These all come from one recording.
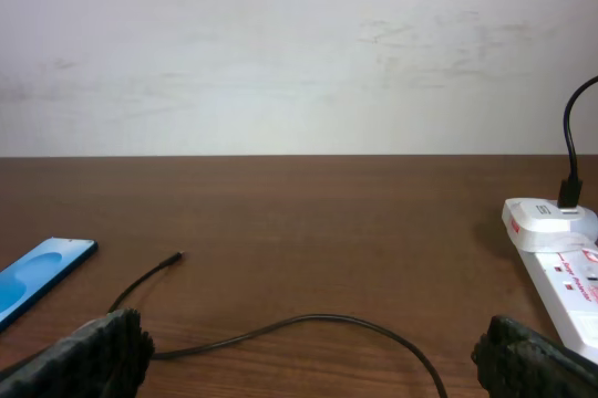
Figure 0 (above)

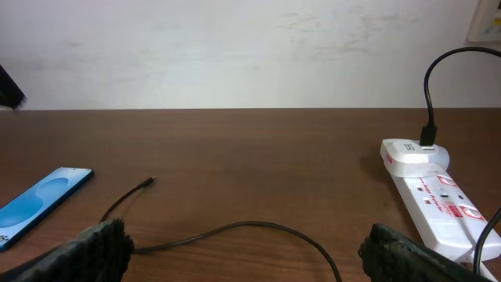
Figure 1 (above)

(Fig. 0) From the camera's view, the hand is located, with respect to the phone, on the right.
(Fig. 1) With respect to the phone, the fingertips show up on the right side of the frame.
